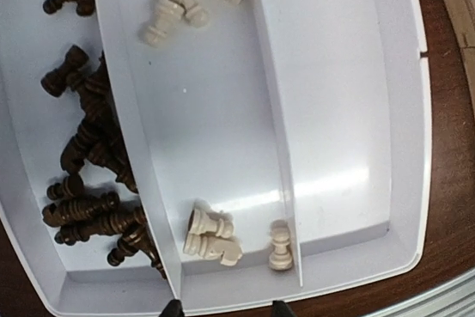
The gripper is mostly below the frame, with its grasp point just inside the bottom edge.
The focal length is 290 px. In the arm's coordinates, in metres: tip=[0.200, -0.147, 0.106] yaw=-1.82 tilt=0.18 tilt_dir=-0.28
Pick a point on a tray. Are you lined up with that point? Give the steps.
Tray: pixel (411, 120)
Going straight down, the gripper lands at: (227, 210)
Gap right in the picture ≈ 0.107 m
Gap up in the picture ≈ 0.063 m
Picture right, in the arm's axes = (cos(yaw), sin(yaw)) = (cos(-1.82), sin(-1.82)) = (-0.247, -0.969)
Picture up, in the arm's axes = (-sin(yaw), cos(yaw)) = (0.969, -0.247)
Move = gap right × picture right + gap up × picture up = 0.107 × (-0.247, -0.969) + 0.063 × (0.969, -0.247) = (0.035, -0.119) m
New position = tip + move = (0.200, -0.147) + (0.035, -0.119) = (0.235, -0.266) m
Distance to move = √(0.035² + (-0.119)²) = 0.124 m
Lined up (within 0.02 m)? 0.124 ≥ 0.02, so no
